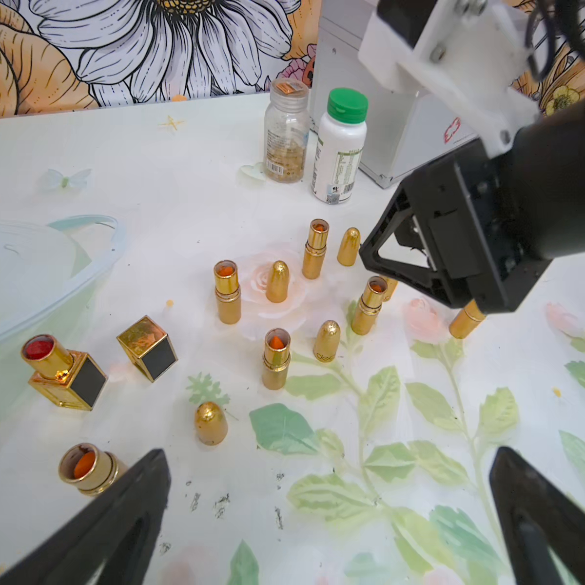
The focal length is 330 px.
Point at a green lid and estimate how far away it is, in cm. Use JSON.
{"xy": [347, 106], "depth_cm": 31.8}
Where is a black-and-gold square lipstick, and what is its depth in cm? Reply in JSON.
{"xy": [62, 369], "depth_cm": 19.6}
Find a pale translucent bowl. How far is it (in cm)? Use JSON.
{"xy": [110, 242], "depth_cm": 31.0}
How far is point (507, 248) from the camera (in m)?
0.143
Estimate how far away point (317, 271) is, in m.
0.318
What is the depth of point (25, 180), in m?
0.336
